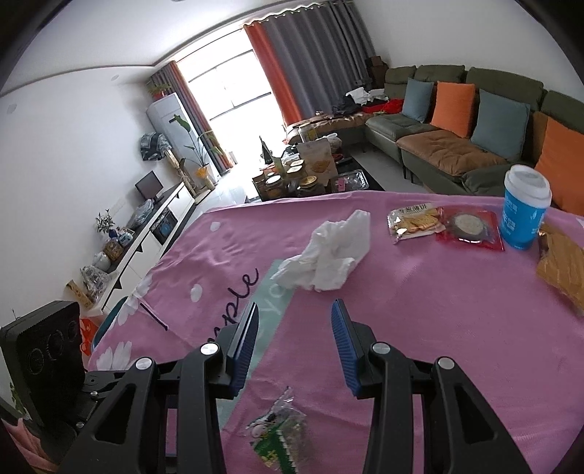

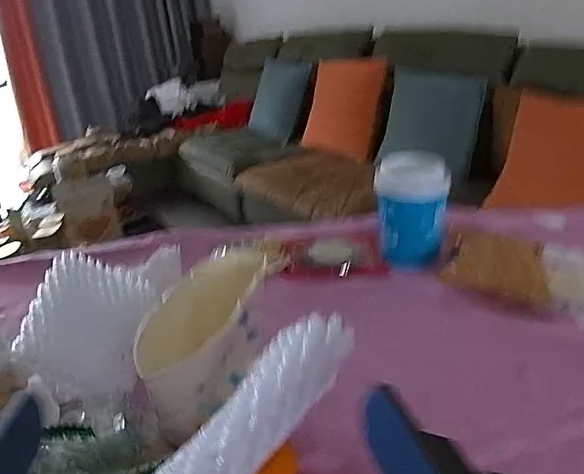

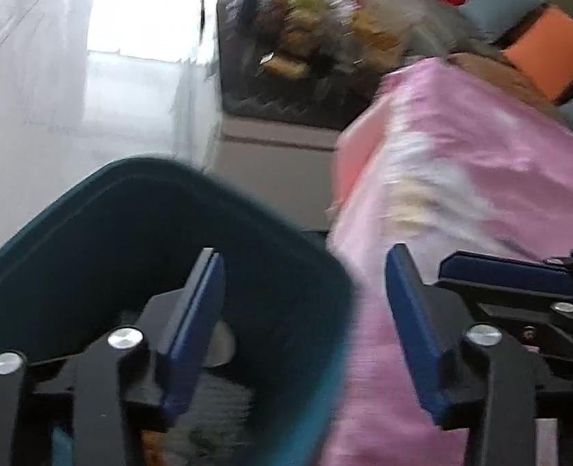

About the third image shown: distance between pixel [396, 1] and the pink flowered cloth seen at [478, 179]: 35 inches
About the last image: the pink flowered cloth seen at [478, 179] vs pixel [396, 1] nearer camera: the pink flowered cloth seen at [478, 179]
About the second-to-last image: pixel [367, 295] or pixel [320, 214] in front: pixel [367, 295]
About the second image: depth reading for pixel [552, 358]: 9 inches
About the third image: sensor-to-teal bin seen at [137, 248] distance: 11 inches
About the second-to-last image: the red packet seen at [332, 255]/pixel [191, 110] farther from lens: pixel [191, 110]
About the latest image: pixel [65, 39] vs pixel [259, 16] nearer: pixel [259, 16]
